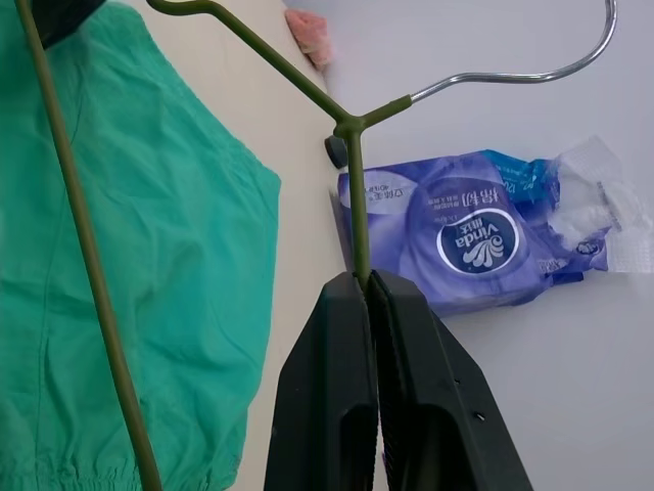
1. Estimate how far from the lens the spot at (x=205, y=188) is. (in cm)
34.8cm
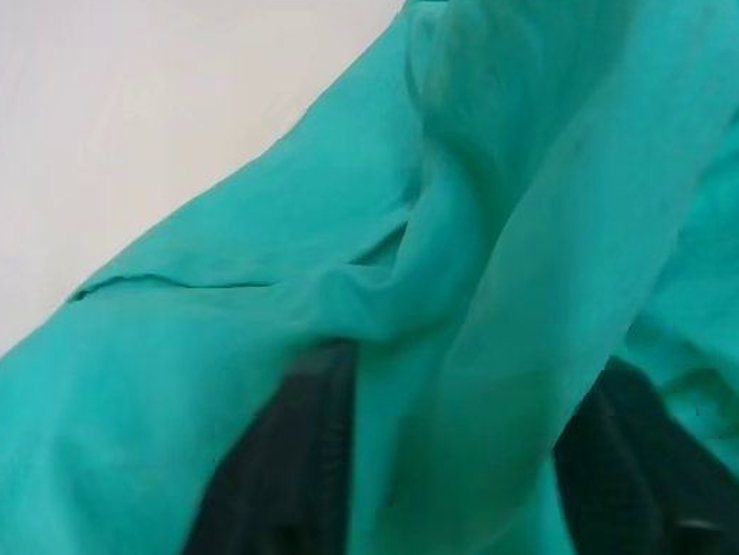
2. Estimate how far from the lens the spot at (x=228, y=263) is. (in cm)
13.7cm
